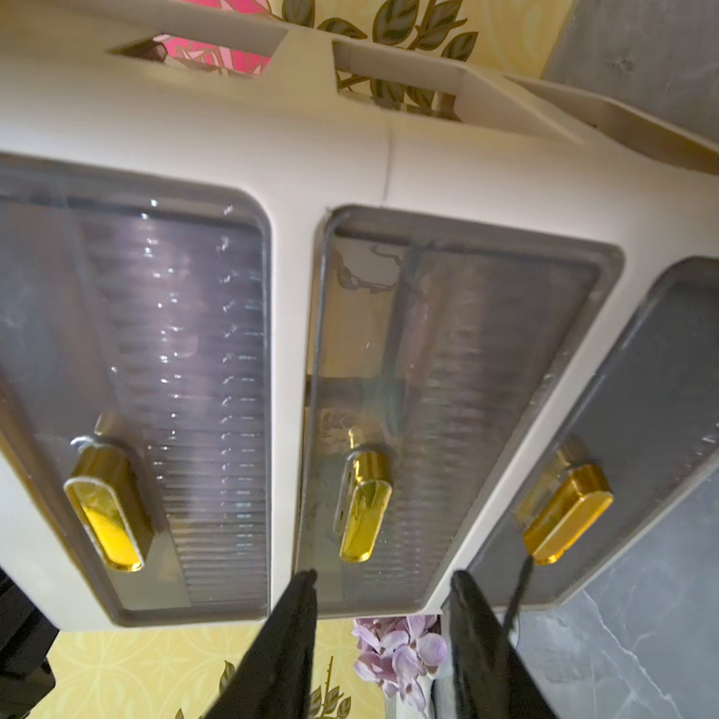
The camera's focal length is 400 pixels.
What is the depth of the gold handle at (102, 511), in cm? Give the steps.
Real size ≈ 1.6 cm
Edges: (81, 520), (139, 496)
Size in the image = √((139 - 81)² + (520 - 496)²) = 63 px
Distance from the camera = focal length · real size / size in the image = 400 · 1.6 / 63 = 10.2 cm
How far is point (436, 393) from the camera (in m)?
0.095
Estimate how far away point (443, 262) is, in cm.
7.9
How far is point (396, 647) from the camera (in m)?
0.254
